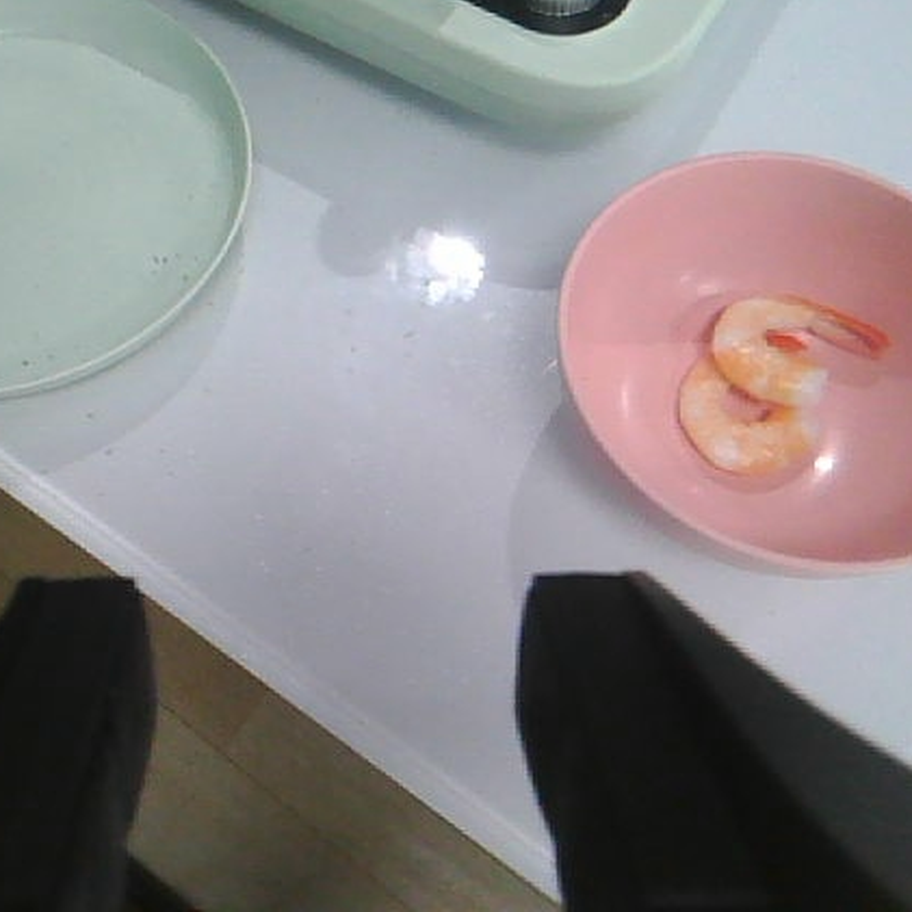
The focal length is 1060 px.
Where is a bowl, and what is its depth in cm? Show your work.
Pixel: (906, 473)
Opposite edges: (784, 154), (784, 564)
Size in the image = 564 - 154 = 410 px
Actual size ≈ 12.6 cm
Distance from the camera = focal length × actual size / size in the image = 1060 × 12.6 / 410 = 32.6 cm
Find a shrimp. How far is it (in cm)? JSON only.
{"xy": [772, 440], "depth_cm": 33.9}
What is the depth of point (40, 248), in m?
0.390
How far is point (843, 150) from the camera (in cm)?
41.0
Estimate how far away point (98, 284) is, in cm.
38.2
